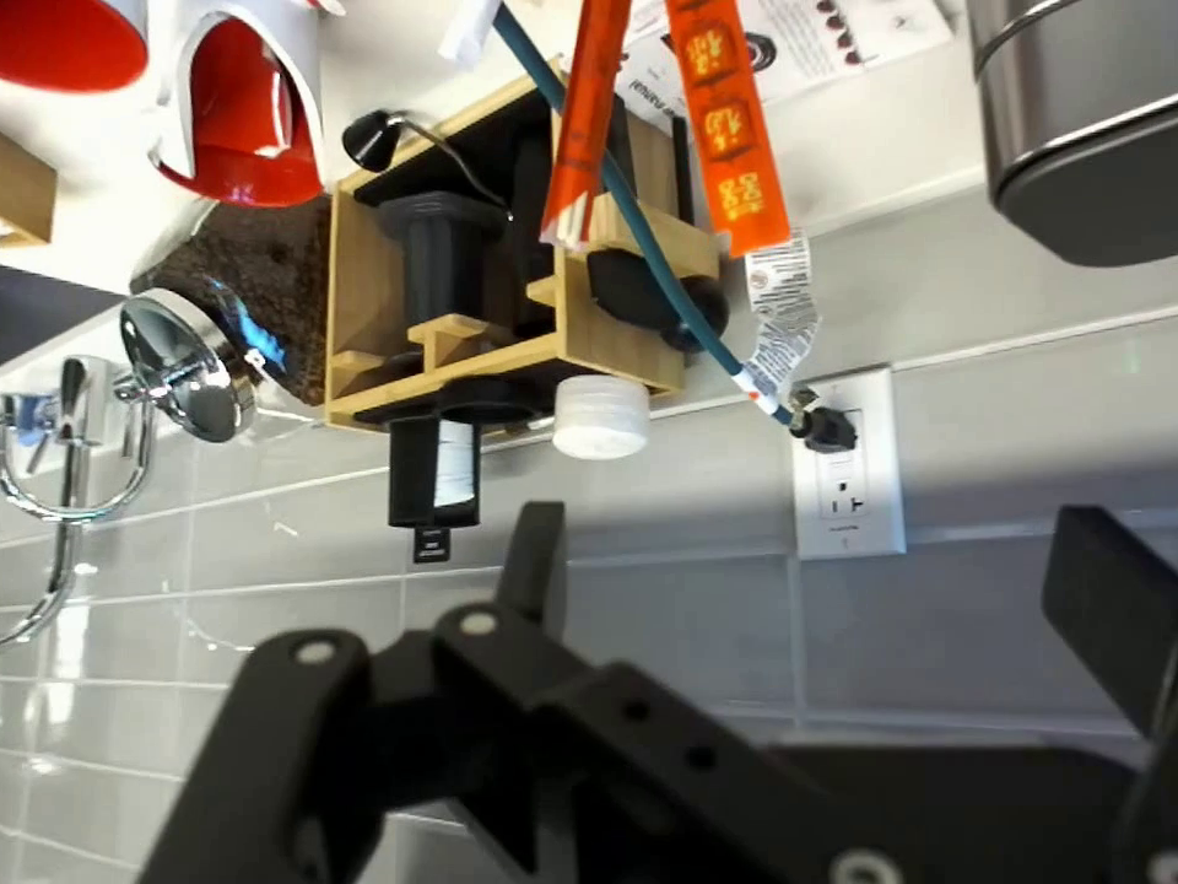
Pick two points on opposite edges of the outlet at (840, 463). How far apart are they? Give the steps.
Real size: about 6.4 cm
Opposite edges: (794, 467), (895, 460)
Size in the image = sqrt((895 - 794)^2 + (467 - 460)^2) = 101 px
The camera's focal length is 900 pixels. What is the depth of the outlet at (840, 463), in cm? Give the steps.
Depth = focal length * real size / size in the image = 900 * 6.4 / 101 = 57.0 cm
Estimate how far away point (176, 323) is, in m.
0.677
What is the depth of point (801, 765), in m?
0.089
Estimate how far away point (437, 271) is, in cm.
65.7
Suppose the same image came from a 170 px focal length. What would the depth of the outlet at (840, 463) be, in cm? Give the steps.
Depth = focal length * real size / size in the image = 170 * 6.4 / 101 = 10.8 cm
